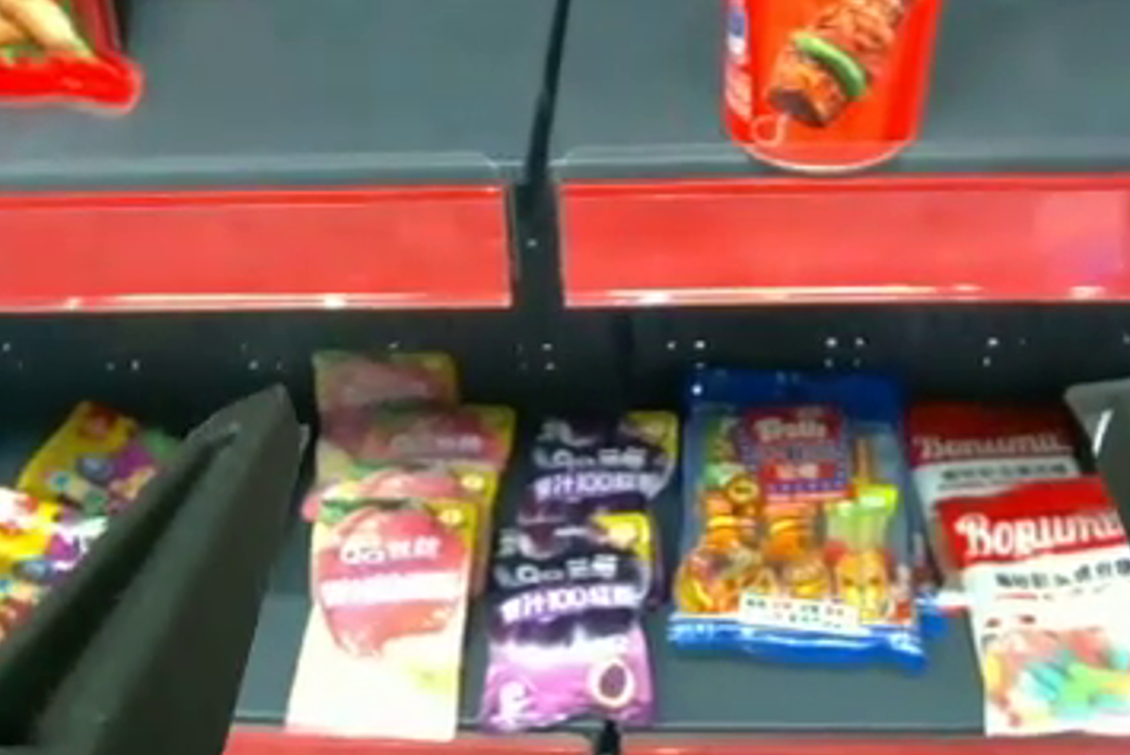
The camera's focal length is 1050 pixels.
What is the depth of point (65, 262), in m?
0.35
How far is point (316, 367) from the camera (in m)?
0.80
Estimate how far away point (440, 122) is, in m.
0.36
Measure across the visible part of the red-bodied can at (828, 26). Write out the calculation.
True span ≈ 6.0 cm
Edge pixels: (725, 24), (932, 30)
Span in the image = √((932 - 725)² + (30 - 24)²) = 207 px
